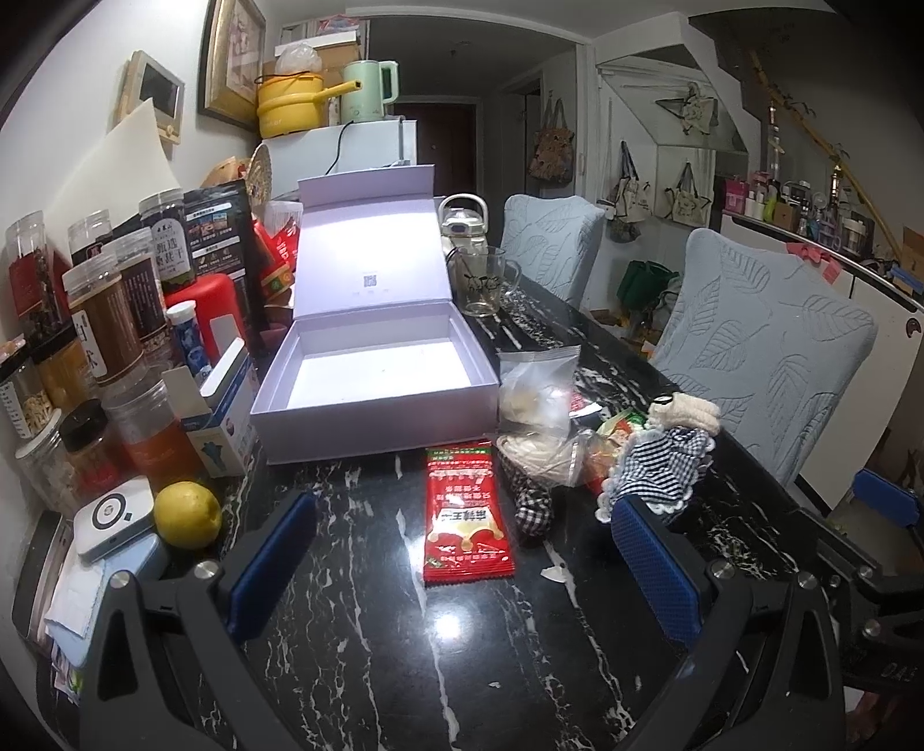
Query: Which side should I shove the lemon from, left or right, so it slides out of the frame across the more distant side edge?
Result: Left.
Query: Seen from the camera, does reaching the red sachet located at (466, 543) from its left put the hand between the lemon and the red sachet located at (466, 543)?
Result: Yes.
